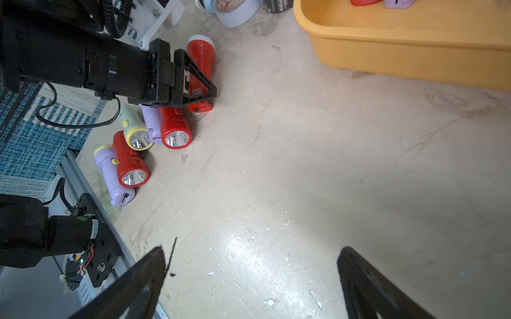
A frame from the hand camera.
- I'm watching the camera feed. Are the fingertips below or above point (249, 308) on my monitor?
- Above.
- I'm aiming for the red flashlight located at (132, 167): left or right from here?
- Left.
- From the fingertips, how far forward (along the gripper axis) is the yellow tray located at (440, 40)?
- 3.6 in.
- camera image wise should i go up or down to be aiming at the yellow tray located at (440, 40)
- Up.
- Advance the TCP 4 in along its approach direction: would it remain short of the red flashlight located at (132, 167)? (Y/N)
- Y.
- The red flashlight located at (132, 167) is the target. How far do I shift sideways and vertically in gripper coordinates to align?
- Left: 8.2 in / down: 2.5 in.
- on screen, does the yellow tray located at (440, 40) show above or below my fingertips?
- Above.
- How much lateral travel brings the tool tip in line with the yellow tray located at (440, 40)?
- Right: 5.3 in.
